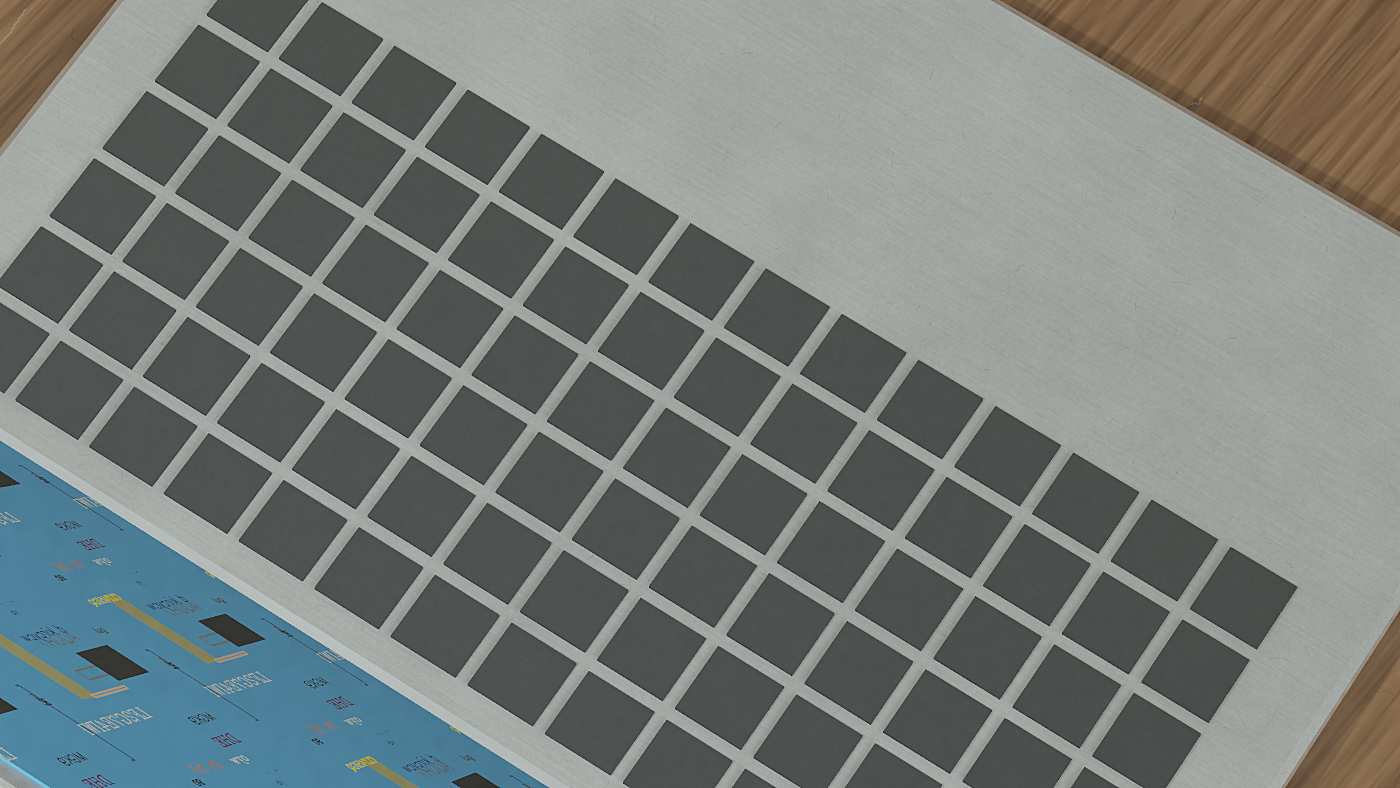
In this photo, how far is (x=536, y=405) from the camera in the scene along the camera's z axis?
41.76 inches

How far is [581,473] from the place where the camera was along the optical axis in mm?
1055

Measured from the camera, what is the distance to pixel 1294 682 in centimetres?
103.8

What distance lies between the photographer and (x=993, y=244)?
42.36 inches

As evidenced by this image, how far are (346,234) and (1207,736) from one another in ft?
0.688

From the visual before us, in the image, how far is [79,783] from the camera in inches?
34.64

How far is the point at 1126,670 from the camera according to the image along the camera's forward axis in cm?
103.8

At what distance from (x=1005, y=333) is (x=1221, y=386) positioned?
4.6 cm

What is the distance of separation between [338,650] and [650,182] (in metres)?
0.124

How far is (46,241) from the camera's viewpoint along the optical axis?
3.528 ft

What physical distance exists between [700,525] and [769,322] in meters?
0.047

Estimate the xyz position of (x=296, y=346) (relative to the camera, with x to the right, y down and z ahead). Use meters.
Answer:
(-0.084, -0.010, 1.066)

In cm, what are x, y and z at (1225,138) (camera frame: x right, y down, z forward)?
(11.2, -5.4, 108.6)

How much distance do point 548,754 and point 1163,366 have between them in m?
0.153

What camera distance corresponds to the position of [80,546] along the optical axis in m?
1.009

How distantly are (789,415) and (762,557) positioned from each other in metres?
0.032

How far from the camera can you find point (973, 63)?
1.093 meters

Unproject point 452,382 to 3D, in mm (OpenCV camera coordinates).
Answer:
(-52, -2, 1064)
